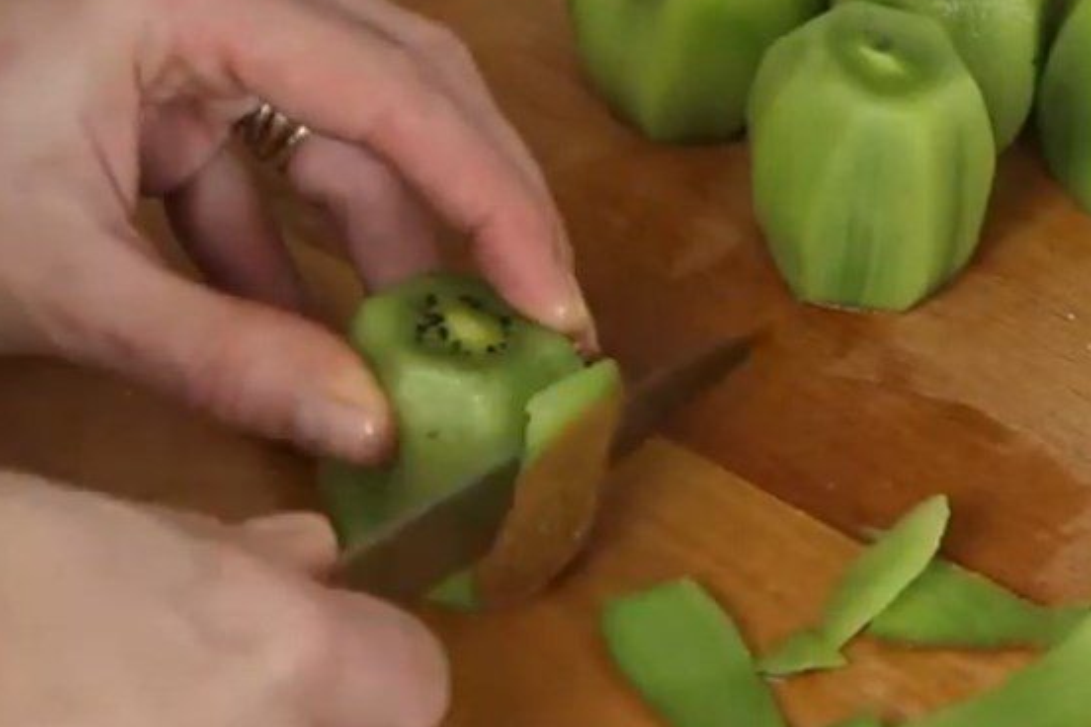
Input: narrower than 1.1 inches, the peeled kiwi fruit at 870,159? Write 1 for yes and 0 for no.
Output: 0
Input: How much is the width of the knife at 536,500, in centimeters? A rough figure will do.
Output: Measured across, the knife at 536,500 comes to 2 centimeters.
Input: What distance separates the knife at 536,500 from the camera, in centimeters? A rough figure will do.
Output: The distance from the camera to the knife at 536,500 is 72 centimeters.
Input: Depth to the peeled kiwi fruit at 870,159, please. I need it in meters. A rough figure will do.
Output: From where the picture was taken, the peeled kiwi fruit at 870,159 is about 0.77 meters away.
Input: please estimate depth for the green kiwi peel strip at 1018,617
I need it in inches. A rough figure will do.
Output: The distance from the camera to the green kiwi peel strip at 1018,617 is 29 inches.
